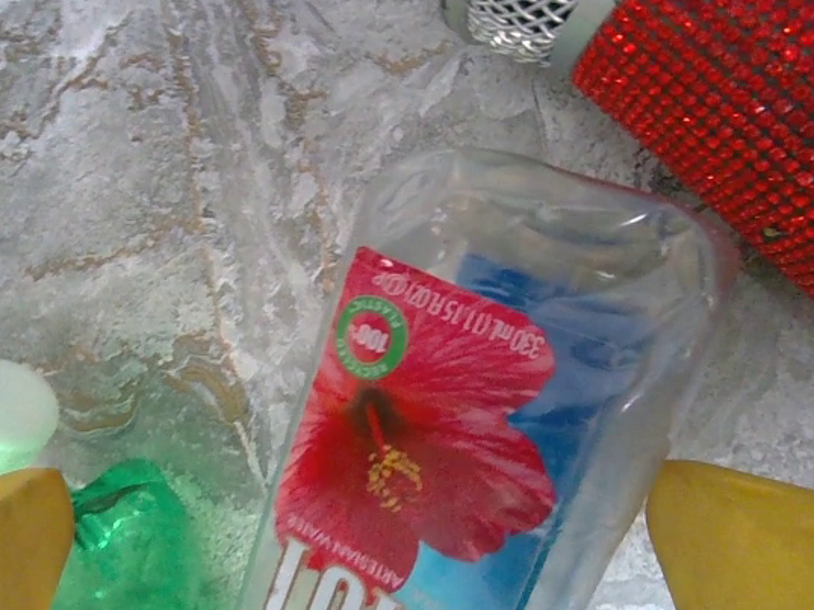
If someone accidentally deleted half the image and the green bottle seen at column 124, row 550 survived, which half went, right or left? right
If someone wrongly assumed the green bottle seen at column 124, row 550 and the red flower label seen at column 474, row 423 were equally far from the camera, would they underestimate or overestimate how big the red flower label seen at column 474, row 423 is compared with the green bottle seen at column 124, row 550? overestimate
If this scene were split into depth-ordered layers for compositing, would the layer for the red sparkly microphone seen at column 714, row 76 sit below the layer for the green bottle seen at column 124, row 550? no
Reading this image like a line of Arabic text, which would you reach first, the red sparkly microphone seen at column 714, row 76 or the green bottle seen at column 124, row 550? the red sparkly microphone
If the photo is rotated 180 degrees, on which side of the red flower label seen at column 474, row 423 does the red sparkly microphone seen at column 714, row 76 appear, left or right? left
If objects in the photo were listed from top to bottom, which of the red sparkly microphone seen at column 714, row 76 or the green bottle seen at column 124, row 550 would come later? the green bottle
